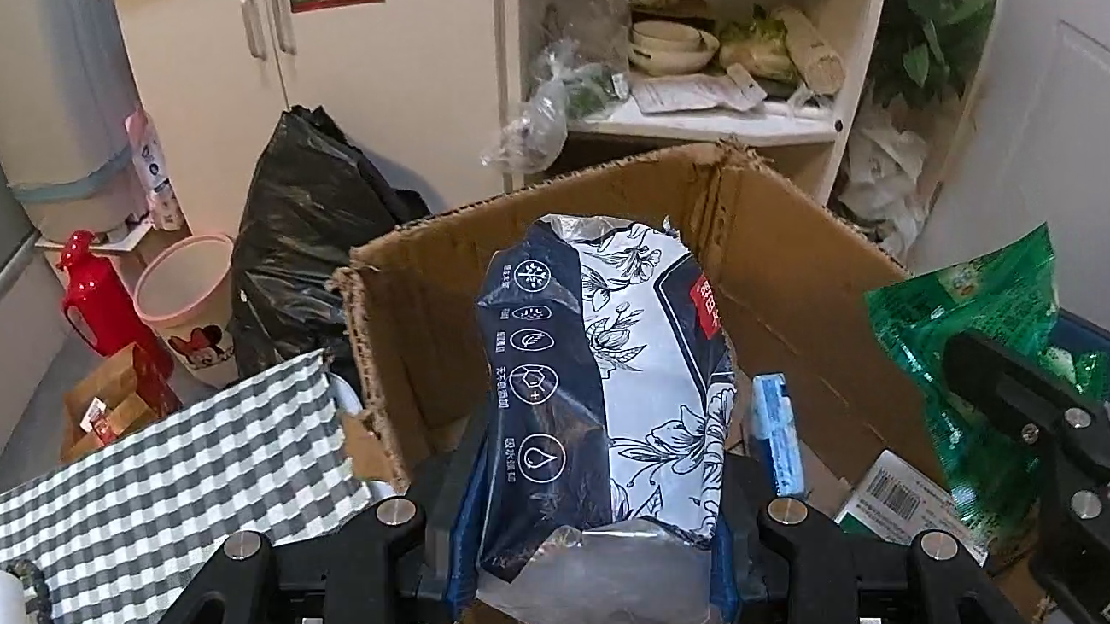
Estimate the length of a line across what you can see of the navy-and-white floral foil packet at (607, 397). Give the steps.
Actual span ≈ 4.8 cm
Endpoints: (496, 399), (734, 396)
Span in pixels = √((734 - 496)² + (399 - 396)²) = 238 px
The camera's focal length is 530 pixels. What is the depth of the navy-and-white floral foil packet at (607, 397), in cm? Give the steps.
Distance = focal length × actual span / span in pixels = 530 × 4.8 / 238 = 10.7 cm
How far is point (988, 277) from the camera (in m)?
0.12
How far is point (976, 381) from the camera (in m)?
0.11
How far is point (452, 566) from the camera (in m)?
0.07
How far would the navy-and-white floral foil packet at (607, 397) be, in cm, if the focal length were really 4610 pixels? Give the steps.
Distance = focal length × actual span / span in pixels = 4610 × 4.8 / 238 = 93.0 cm
